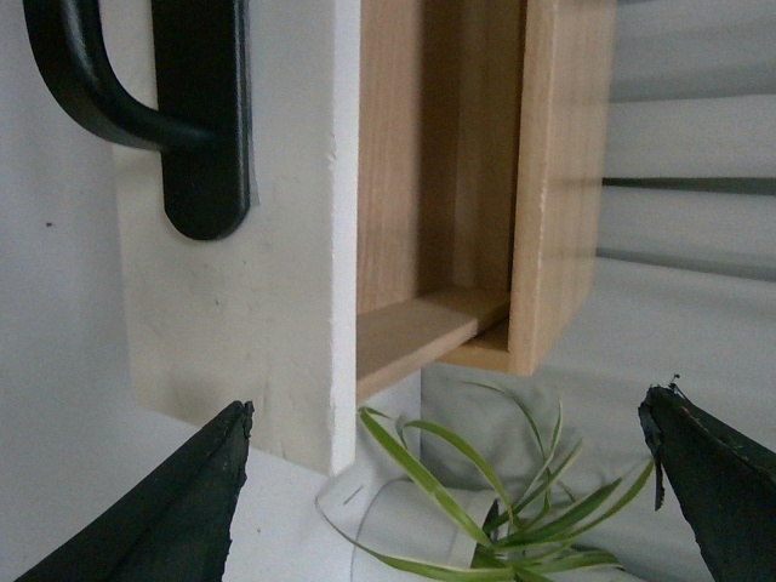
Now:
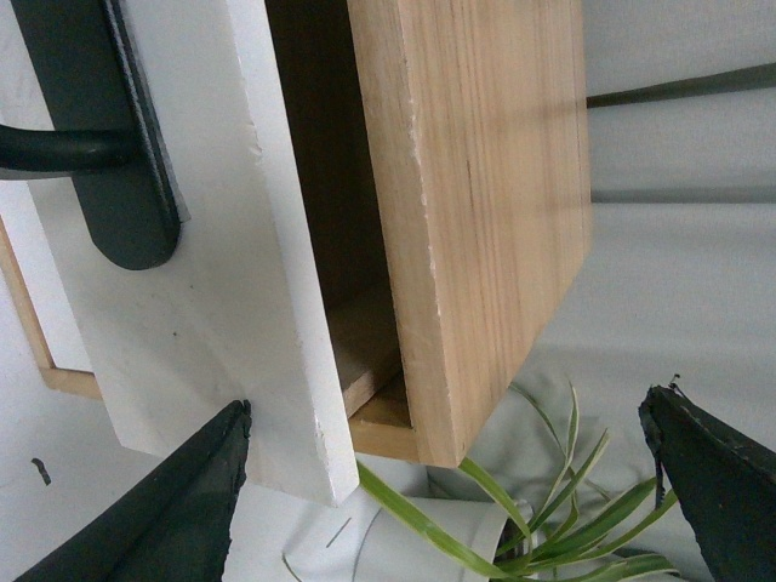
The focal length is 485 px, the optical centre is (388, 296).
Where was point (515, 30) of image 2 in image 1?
[578, 139]
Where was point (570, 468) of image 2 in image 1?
[548, 469]
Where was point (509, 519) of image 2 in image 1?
[496, 500]
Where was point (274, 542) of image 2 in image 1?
[307, 488]
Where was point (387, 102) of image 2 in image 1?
[532, 178]
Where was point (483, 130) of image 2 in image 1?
[561, 196]
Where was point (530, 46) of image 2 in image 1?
[582, 147]
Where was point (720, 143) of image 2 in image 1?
[693, 227]
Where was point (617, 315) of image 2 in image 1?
[602, 347]
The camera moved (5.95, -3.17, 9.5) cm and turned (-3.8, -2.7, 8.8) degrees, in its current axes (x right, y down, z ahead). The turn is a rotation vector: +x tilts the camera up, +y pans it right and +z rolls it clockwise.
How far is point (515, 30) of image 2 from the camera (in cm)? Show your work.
Match in image 1: (578, 139)
Lens distortion: small
Corrected for the turn = (578, 139) rotated by (3.8, 2.7, -8.8) degrees = (580, 69)
Parallax in x = 580 - 515 = 65 px
Pixels from centre = 580 - 388 = 192 px
Depth = (focal length * move right - pixels from centre * move ahead) / parallax = (485 * 5.95 - 192 * 9.5) / 65 = (2885.75 - 1824) / 65 = 1061.75 / 65 = 16.3 cm
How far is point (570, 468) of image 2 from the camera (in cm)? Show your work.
Match in image 1: (548, 469)
Lens distortion: small
Corrected for the turn = (548, 469) rotated by (3.8, 2.7, -8.8) degrees = (593, 408)
Parallax in y = 408 - 468 = -60 px
Pixels from centre = 408 - 296 = 112 px
Depth = (focal length * move down - pixels from centre * move ahead) / parallax = (485 * (-3.17) - 112 * 9.5) / (-60) = (-1537.45 - 1064) / (-60) = -2601.45 / (-60) = 43.4 cm
